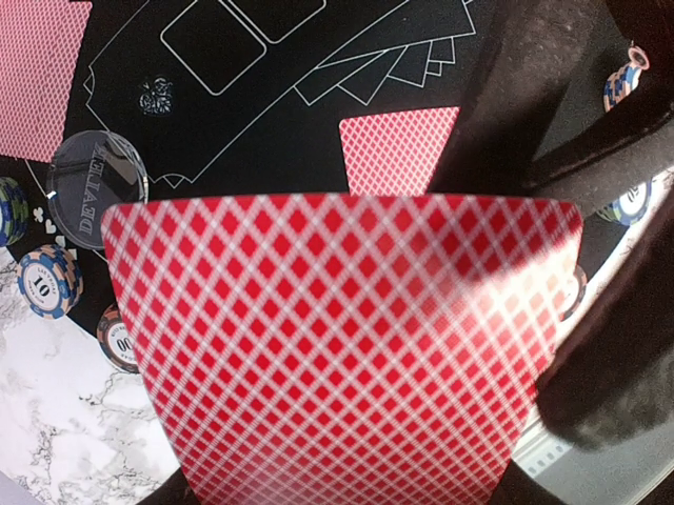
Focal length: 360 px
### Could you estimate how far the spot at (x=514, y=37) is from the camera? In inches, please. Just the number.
1.4

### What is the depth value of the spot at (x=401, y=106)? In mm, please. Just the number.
153

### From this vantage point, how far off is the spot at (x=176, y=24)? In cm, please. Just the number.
12.9

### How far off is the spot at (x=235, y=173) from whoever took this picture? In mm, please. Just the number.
156

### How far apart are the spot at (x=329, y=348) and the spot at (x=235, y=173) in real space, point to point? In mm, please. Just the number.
131

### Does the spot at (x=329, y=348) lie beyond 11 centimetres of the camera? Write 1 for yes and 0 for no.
0

